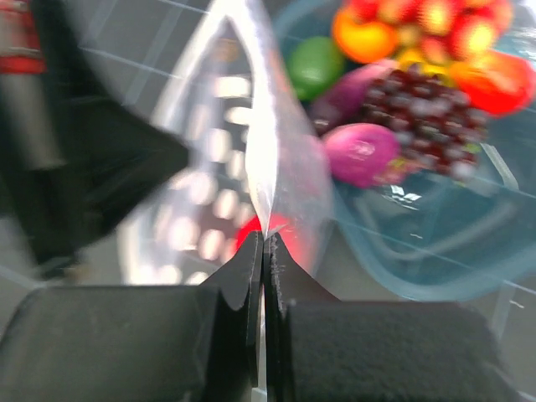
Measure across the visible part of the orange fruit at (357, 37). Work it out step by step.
Physical span ≈ 7.6 cm
Opposite edges: (332, 29), (393, 50)
Span in the image = √((393 - 332)² + (50 - 29)²) = 65 px
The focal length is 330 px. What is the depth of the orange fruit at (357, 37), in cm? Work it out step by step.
Distance = focal length · physical span / span in the image = 330 · 7.6 / 65 = 38.6 cm
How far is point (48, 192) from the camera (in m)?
0.101
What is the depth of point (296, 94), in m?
0.386
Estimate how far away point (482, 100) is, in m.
0.321
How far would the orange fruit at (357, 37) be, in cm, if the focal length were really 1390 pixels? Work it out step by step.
Distance = focal length · physical span / span in the image = 1390 · 7.6 / 65 = 162.5 cm
